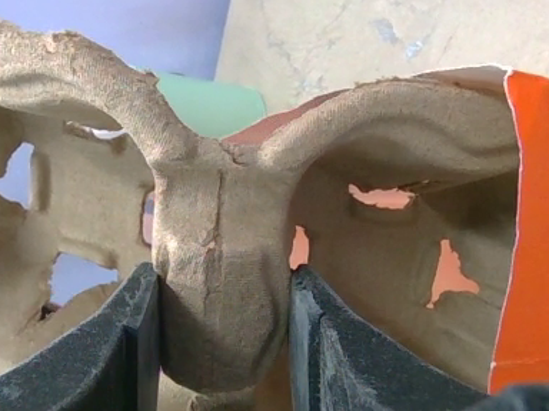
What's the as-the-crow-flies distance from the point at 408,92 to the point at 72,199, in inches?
3.9 in
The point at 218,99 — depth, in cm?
65.8 cm
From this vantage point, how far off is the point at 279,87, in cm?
65.7 cm
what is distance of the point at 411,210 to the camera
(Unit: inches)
6.6 in
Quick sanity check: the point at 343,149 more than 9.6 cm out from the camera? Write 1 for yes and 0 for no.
1
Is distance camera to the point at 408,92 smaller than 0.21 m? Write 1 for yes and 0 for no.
1
